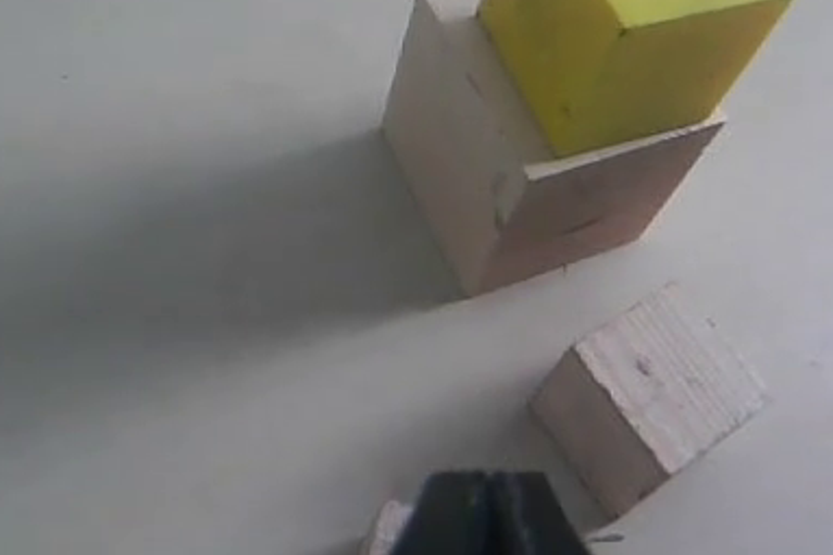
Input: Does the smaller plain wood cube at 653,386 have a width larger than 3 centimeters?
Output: yes
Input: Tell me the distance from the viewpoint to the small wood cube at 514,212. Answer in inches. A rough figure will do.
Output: Roughly 13 inches.
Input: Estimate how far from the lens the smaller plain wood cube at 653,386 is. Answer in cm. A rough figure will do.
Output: Somewhere near 34 centimeters.
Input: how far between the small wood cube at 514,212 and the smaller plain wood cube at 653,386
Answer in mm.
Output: That's roughly 71 millimeters.
